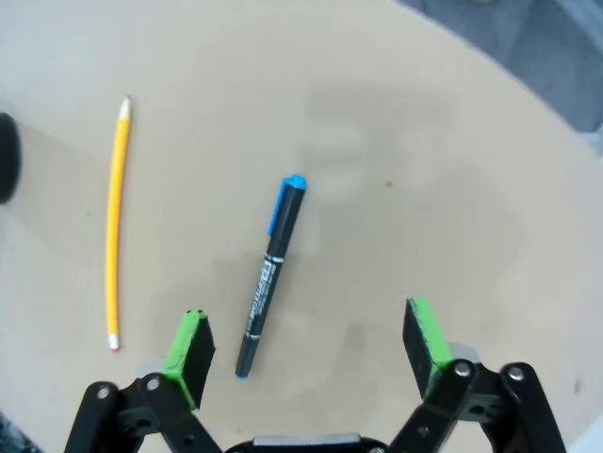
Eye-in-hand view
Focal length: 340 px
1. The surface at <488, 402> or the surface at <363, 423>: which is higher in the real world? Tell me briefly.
The one that's higher is the surface at <488, 402>.
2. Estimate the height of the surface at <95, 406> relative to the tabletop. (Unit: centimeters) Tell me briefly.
Relative to the tabletop, the height of the surface at <95, 406> is 12.8 centimetres.
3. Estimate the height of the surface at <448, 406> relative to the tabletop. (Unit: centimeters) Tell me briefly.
Measured up from the tabletop, the surface at <448, 406> is at 11.6 centimetres.
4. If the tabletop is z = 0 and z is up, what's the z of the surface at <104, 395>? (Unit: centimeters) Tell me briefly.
The surface at <104, 395> is 12.3 centimetres above the tabletop.
